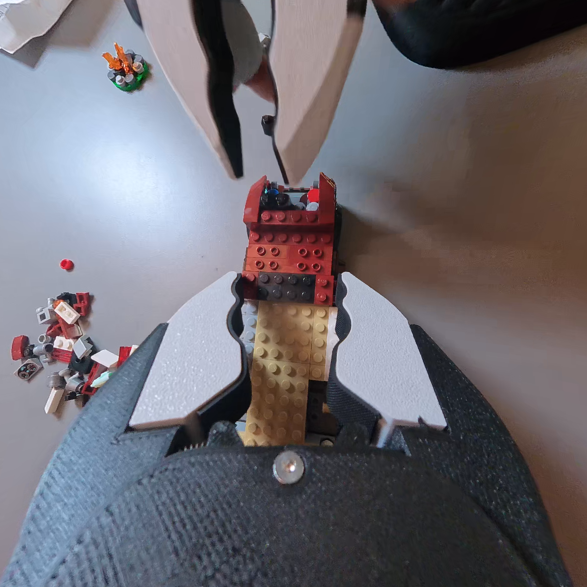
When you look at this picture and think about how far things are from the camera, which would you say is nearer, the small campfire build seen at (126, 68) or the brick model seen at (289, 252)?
brick model
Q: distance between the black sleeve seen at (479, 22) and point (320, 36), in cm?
15.8
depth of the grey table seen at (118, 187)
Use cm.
19.8
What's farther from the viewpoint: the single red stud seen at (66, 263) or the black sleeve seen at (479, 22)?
single red stud
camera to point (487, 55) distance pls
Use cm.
16.5
